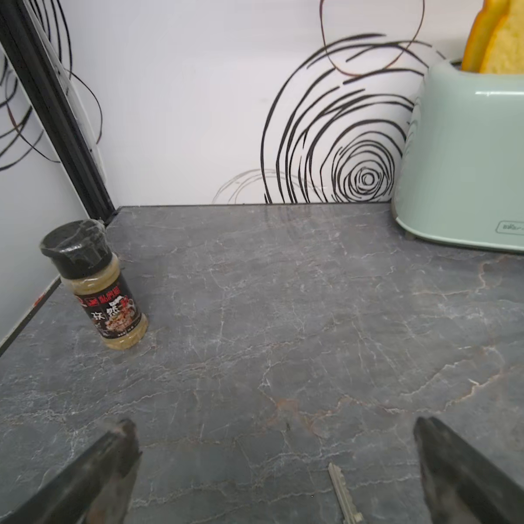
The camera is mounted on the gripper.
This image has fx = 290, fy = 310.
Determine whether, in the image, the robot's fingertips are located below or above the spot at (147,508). above
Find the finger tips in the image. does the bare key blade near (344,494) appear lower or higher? lower
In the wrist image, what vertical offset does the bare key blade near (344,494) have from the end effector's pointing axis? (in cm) 11.0 down
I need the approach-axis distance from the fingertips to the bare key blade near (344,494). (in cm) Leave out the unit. 3.8
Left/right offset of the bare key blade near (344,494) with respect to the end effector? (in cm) 4.1 right
